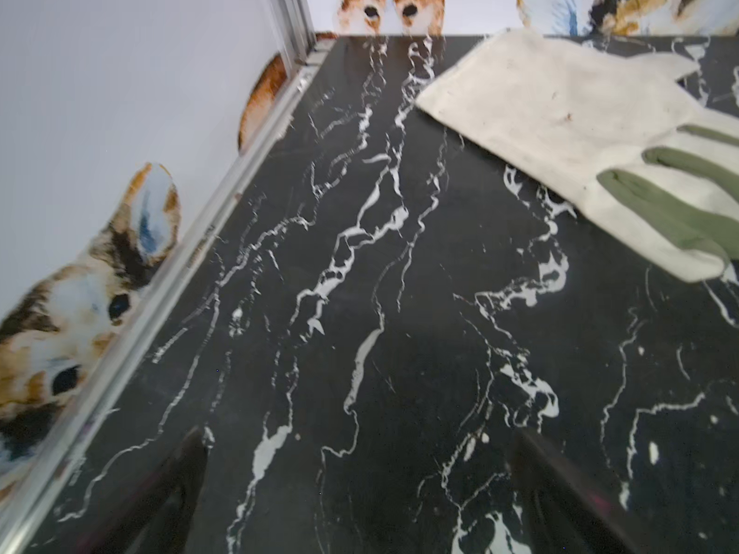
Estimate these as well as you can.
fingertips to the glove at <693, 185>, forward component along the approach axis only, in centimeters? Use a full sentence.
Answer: Measured along the approach axis, the fingertips are short of the glove at <693, 185> by 13.3 cm.
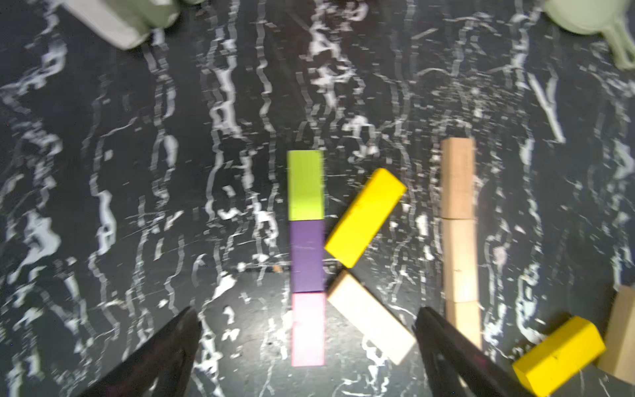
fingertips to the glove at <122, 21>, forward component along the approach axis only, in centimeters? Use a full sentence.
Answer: Measured along the approach axis, the fingertips are short of the glove at <122, 21> by 18.0 cm.
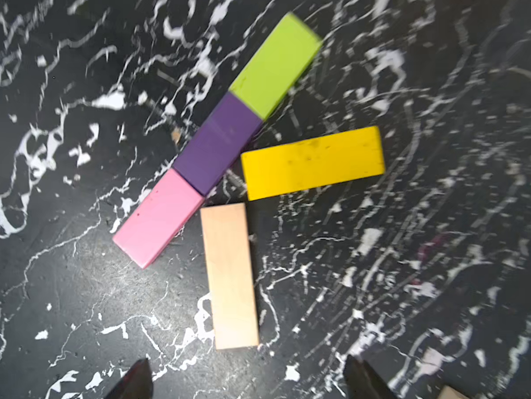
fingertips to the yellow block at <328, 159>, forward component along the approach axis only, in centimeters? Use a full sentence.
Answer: Measured along the approach axis, the fingertips are short of the yellow block at <328, 159> by 12.2 cm.
